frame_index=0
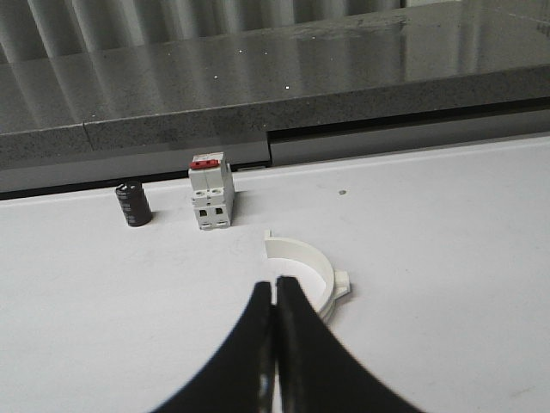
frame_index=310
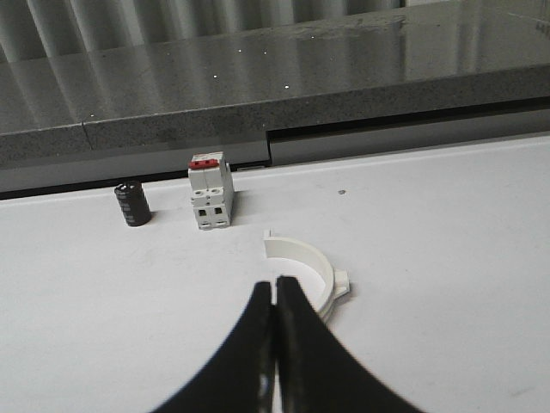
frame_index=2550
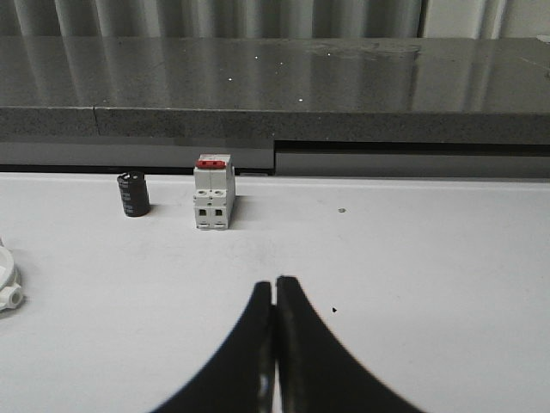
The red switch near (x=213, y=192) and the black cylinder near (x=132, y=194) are ninety-seven millimetres apart.
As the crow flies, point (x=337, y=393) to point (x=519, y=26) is one thousand two hundred eighteen millimetres.
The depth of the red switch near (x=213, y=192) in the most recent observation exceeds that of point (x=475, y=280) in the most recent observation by sixty-three millimetres.
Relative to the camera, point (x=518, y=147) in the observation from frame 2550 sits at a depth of five hundred seventy-one millimetres.
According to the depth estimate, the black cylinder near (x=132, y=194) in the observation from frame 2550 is four hundred seventy-nine millimetres from the camera.
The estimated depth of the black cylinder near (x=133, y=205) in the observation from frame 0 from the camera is four hundred eighty-four millimetres.
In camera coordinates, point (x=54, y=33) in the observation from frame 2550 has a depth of one thousand one hundred twelve millimetres.
